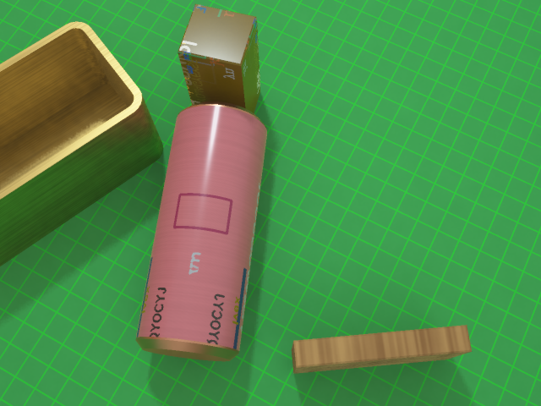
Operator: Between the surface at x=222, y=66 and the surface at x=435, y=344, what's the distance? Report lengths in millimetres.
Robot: 174
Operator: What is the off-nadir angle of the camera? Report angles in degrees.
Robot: 19
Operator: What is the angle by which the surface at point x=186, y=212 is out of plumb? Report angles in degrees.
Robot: 74
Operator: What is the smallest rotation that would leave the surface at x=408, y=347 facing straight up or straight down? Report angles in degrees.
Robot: 0
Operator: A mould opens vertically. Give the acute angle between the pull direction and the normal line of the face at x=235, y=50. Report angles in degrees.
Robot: 0
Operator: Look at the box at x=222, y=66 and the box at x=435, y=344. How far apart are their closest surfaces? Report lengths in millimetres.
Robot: 135
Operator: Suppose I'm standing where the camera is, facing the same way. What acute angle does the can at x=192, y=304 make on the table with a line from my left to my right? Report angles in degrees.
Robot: 83
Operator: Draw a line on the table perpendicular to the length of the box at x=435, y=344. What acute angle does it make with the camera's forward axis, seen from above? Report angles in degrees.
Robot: 5
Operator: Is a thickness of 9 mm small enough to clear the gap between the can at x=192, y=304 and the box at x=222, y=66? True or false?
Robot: false
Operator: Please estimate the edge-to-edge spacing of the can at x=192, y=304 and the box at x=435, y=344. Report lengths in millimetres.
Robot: 27
